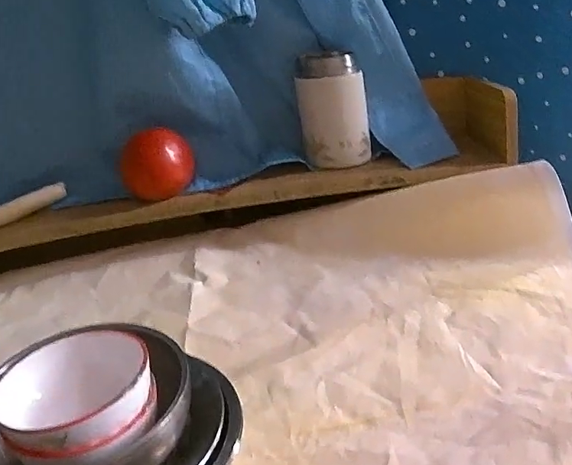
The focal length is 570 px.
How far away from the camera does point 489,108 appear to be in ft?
1.865

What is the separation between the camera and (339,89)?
0.542 m

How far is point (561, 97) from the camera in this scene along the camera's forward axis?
0.596 meters

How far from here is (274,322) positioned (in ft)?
1.470

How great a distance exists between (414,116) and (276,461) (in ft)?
1.318

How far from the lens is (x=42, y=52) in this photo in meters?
0.542

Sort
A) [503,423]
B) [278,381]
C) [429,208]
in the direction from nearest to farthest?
[503,423] < [278,381] < [429,208]

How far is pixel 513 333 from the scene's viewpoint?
407mm

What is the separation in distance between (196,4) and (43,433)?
0.362 metres

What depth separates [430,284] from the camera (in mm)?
476

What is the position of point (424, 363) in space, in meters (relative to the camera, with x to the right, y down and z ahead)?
(0.096, 0.086, 0.375)

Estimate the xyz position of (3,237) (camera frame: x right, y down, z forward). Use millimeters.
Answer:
(-296, -6, 552)

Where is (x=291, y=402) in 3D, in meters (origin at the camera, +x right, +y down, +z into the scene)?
(0.004, 0.108, 0.352)

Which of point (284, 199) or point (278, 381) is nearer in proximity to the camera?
point (278, 381)

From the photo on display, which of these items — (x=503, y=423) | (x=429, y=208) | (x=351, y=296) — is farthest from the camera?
(x=429, y=208)

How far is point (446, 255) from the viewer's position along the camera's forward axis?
51.8 centimetres

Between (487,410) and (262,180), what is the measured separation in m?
0.324

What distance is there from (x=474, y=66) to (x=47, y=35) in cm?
46.1

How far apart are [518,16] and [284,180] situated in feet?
1.091

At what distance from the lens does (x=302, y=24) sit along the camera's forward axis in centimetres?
56.5

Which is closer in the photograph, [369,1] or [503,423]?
[503,423]

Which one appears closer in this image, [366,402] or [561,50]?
[366,402]

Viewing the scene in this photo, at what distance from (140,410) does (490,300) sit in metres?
0.304
